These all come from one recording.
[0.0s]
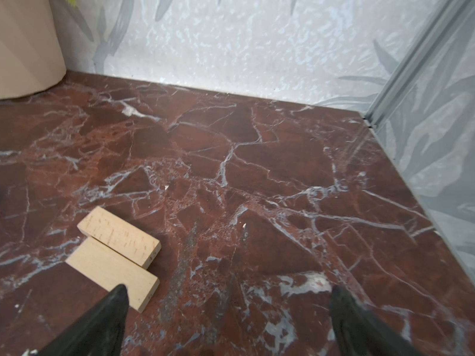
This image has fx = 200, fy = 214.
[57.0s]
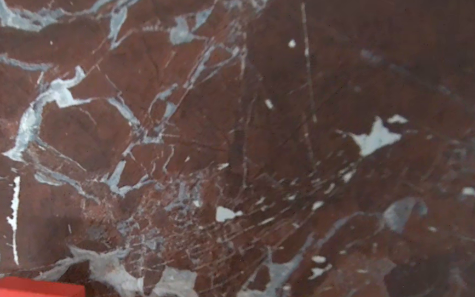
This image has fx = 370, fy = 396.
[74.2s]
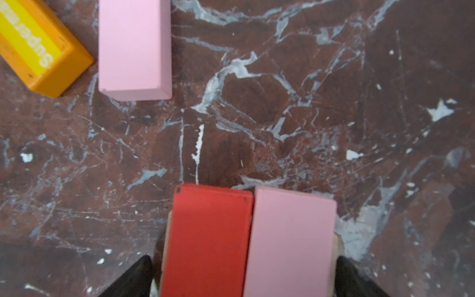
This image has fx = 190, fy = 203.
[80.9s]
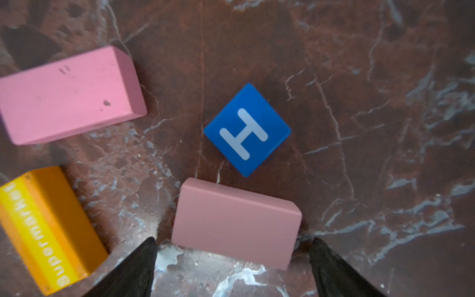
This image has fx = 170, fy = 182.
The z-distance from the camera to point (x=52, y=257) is 88 millimeters.
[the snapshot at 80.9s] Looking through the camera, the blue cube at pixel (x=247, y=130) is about 78 millimeters away.
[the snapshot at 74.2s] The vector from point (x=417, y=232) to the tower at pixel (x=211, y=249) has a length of 104 millimeters.
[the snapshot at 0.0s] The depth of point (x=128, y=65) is 404 millimeters.
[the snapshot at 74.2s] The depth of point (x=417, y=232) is 95 millimeters.
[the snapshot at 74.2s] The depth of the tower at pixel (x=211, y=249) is 70 millimeters.
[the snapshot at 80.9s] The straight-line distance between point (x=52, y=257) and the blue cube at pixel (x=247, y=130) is 119 millimeters.
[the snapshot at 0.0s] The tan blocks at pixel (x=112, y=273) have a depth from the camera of 164 millimeters.
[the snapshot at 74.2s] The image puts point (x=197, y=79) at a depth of 106 millimeters.
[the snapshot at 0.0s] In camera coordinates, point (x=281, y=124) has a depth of 371 millimeters.
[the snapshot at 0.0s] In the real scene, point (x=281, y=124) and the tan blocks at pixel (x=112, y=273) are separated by 324 millimeters, point to point.
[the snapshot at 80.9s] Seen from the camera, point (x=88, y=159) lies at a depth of 95 millimeters.
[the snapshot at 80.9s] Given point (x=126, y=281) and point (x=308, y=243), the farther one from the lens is point (x=308, y=243).
